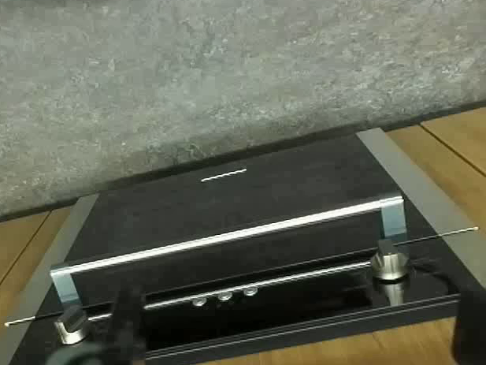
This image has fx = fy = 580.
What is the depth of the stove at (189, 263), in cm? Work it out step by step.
True size ≈ 59.1 cm
Opposite edges: (22, 295), (463, 213)
Size in the image = √((463 − 22)² + (295 − 213)²) = 449 px
Distance from the camera = focal length × true size ÷ size in the image = 580 × 59.1 ÷ 449 = 76.3 cm
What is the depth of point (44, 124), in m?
1.295
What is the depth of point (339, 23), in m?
1.127
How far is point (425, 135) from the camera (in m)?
1.029
